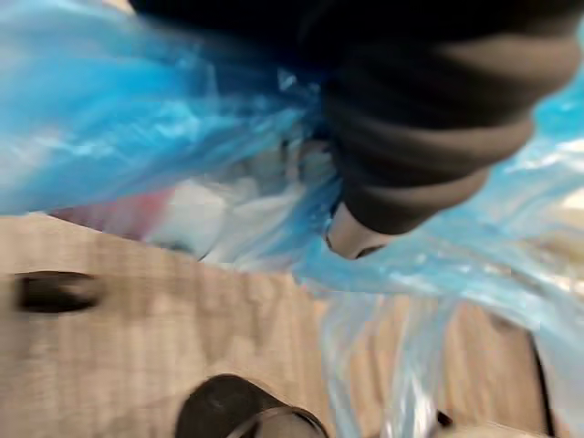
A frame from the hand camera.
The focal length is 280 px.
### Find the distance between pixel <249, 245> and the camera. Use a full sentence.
Seen from the camera, pixel <249, 245> lies at a depth of 11.6 centimeters.

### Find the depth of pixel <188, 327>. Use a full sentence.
Measured from the camera, pixel <188, 327> is 59.4 centimeters away.

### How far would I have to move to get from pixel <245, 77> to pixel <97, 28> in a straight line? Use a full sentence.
Pixel <97, 28> lies at a distance from pixel <245, 77> of about 3.5 centimeters.

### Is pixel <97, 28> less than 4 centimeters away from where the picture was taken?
nope

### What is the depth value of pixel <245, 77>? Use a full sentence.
The estimated depth of pixel <245, 77> from the camera is 7.1 centimeters.

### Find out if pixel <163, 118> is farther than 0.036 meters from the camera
yep

